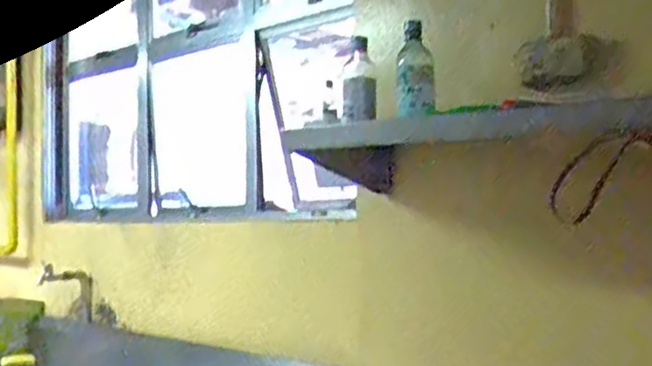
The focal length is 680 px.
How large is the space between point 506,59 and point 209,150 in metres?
1.174

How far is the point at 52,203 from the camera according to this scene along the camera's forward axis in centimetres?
259.0

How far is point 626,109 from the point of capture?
2.563 ft

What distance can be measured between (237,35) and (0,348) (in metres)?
1.355

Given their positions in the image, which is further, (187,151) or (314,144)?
(187,151)

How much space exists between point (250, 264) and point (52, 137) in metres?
1.071

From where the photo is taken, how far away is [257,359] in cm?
190.2

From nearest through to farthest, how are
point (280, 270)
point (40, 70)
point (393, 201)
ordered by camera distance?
point (393, 201) → point (280, 270) → point (40, 70)

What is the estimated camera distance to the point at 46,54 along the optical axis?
2544 millimetres

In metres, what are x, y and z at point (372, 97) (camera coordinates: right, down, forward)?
(0.087, -0.162, 1.296)

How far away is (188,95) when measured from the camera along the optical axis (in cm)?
219.5

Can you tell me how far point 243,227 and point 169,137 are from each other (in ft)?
1.535

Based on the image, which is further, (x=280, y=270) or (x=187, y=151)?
(x=187, y=151)

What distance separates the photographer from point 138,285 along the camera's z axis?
2220mm

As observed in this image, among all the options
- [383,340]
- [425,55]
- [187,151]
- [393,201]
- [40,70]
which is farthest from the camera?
[40,70]

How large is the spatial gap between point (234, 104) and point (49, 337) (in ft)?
3.511

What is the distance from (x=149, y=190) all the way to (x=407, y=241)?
1.130 meters

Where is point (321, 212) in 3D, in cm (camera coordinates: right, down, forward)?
(-1.3, 7.9, 184.2)

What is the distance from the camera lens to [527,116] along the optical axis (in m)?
1.172

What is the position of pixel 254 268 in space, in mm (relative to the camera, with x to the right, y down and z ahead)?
(-210, 251, 2008)

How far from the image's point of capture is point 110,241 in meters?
2.275

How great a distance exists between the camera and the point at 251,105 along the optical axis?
2.002m

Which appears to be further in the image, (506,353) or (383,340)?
(383,340)
